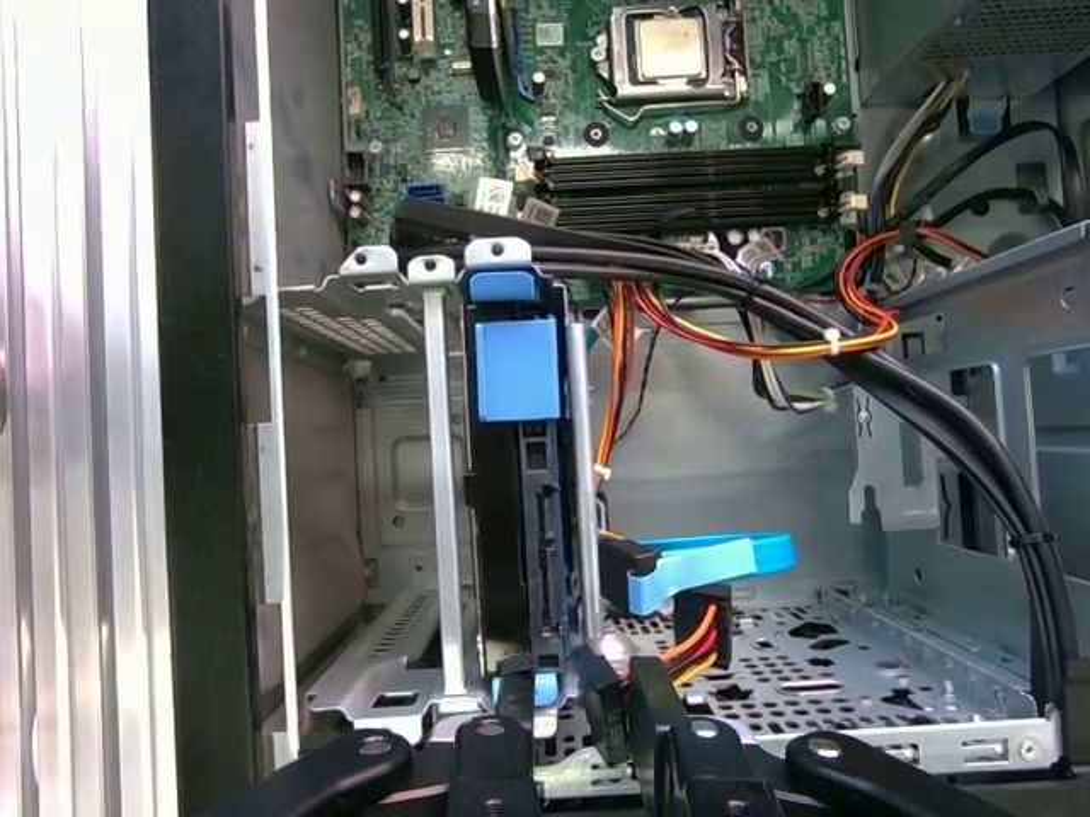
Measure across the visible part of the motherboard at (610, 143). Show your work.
Actual size ≈ 24.2 cm
Edge pixels: (344, 143), (850, 143)
Size in the image = 850 - 344 = 506 px
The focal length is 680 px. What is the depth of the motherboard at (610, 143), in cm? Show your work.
Distance = focal length × actual size / size in the image = 680 × 24.2 / 506 = 32.5 cm
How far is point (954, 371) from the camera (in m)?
0.265
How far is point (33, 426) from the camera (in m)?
0.331
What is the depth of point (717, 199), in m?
0.315
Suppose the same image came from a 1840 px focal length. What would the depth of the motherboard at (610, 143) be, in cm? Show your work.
Distance = focal length × actual size / size in the image = 1840 × 24.2 / 506 = 88.0 cm
